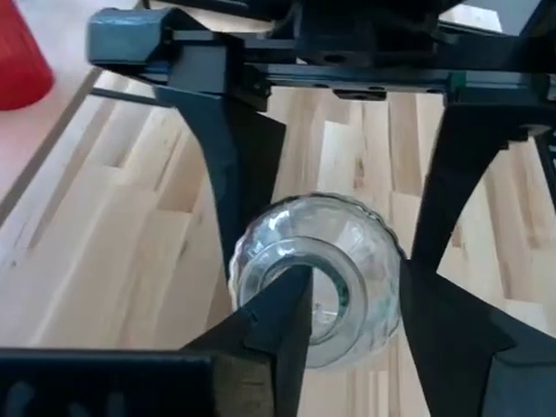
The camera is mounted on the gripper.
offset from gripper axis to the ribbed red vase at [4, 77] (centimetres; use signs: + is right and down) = -23, -6
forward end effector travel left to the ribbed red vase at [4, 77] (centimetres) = 17
